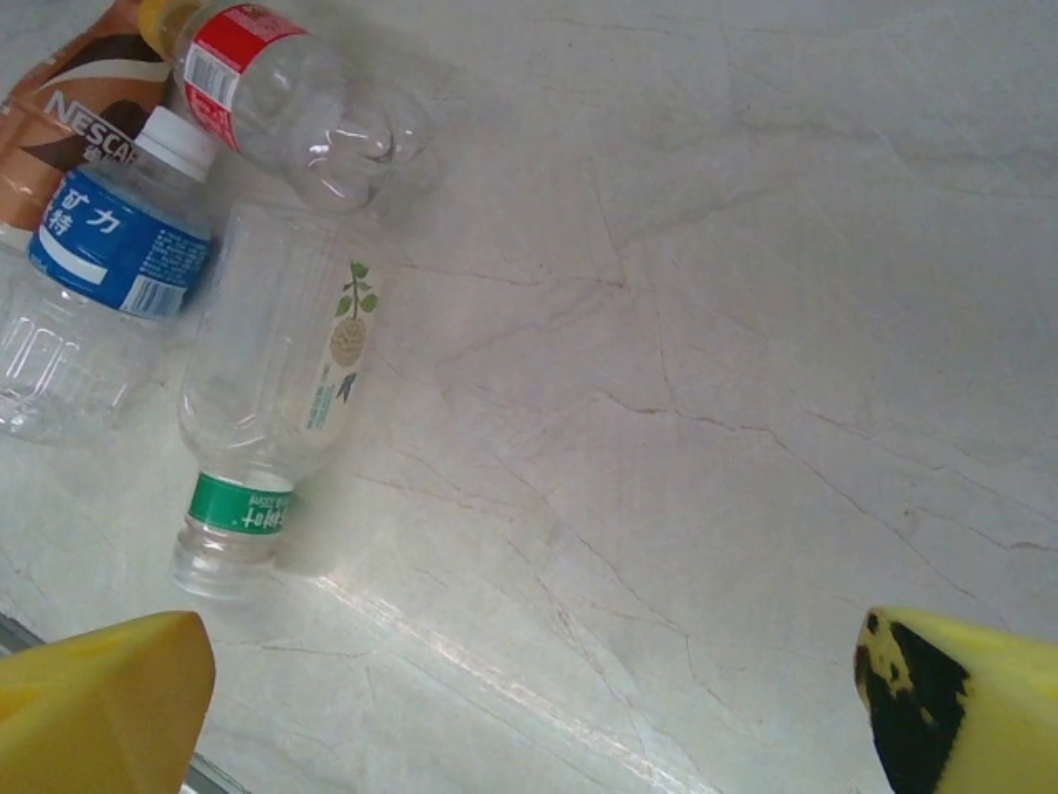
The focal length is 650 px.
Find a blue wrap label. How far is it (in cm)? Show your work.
Pixel: (96, 243)
Endpoints: (93, 299), (141, 209)
Apparent size = sqrt((141 - 93)^2 + (299 - 209)^2) = 102 px
Real size ≈ 4.4 cm
Distance = focal length * real size / apparent size = 650 * 4.4 / 102 = 28.0 cm
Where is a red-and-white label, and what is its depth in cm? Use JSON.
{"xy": [225, 45], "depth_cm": 26.2}
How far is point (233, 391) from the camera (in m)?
0.253
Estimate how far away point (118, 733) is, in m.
0.074
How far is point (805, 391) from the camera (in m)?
0.249
